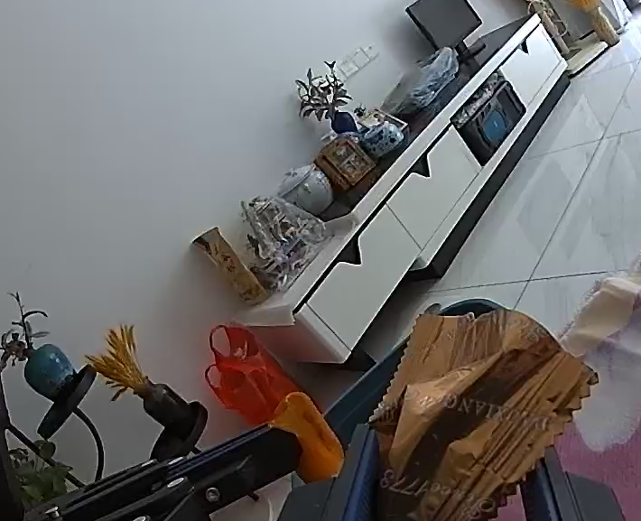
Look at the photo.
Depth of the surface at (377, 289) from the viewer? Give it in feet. 5.8
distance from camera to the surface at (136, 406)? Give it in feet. 5.3
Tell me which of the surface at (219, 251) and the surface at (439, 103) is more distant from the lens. surface at (439, 103)
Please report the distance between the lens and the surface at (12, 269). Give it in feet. 5.1
